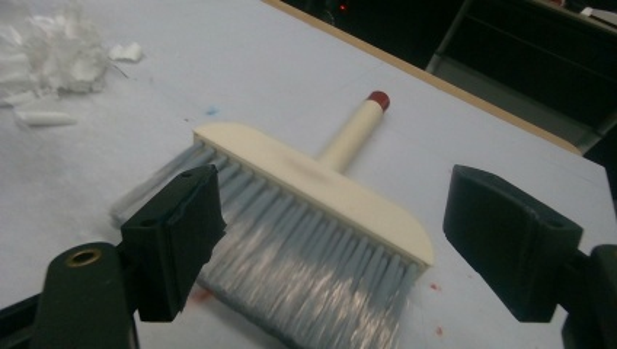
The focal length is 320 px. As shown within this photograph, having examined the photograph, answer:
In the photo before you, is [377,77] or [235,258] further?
[377,77]

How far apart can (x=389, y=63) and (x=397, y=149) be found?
0.790 ft

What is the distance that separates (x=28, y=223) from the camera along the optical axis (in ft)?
0.492

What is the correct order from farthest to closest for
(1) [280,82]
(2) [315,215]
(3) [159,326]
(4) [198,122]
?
(1) [280,82]
(4) [198,122]
(2) [315,215]
(3) [159,326]

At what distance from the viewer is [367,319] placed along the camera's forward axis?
0.475 ft

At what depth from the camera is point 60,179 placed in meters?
0.171

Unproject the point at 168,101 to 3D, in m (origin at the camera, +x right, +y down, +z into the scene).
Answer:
(-0.108, -0.057, 0.245)

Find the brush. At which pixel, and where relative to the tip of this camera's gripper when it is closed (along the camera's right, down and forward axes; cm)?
[320,181], offset (-0.1, -0.3, 7.8)

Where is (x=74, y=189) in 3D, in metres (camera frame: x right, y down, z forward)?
(-0.125, 0.008, 0.168)

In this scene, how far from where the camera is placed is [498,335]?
170 mm

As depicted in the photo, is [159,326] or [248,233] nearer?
[159,326]

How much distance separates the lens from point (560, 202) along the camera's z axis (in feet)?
0.926

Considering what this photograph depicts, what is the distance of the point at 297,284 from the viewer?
0.150 metres

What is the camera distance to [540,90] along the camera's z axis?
1.326 m

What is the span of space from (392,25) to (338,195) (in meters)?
1.700

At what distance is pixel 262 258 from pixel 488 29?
5.169ft

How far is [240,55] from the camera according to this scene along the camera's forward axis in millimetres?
332

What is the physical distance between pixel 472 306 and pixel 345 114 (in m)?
0.188
